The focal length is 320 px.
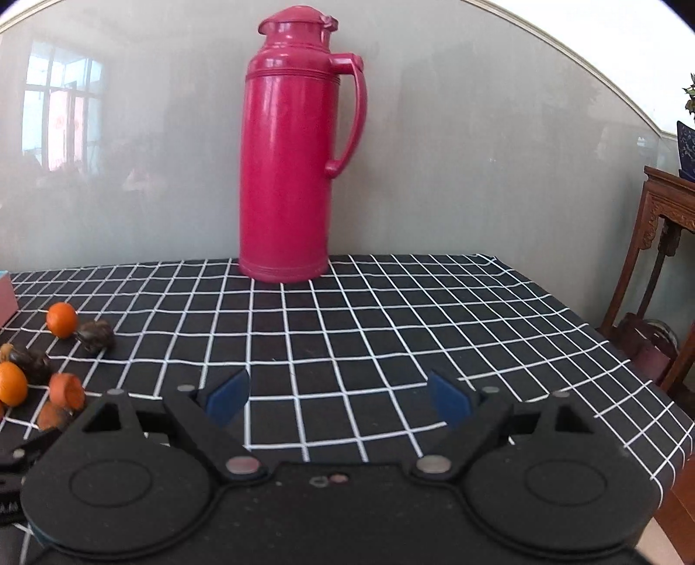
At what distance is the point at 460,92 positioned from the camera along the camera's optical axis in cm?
47.9

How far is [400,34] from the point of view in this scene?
0.411 meters

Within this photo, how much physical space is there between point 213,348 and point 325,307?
0.472 ft

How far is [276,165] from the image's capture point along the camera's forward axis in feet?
1.235

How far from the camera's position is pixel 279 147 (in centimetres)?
36.6

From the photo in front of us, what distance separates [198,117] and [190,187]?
0.115 metres

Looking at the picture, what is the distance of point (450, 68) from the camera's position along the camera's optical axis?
0.454 m

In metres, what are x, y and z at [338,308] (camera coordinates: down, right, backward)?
(0.015, -0.002, -0.382)

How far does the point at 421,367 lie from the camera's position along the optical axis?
0.293m

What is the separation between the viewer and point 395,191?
0.540 meters

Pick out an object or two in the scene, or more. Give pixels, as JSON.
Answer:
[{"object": "wooden stand", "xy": [664, 244]}]

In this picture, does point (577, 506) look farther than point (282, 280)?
No

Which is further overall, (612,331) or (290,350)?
(612,331)

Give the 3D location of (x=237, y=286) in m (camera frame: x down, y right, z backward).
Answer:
(-0.013, -0.135, -0.413)

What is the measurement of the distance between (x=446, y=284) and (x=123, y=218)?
541 mm

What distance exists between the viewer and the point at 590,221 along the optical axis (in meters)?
0.680

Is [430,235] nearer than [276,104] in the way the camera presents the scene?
No
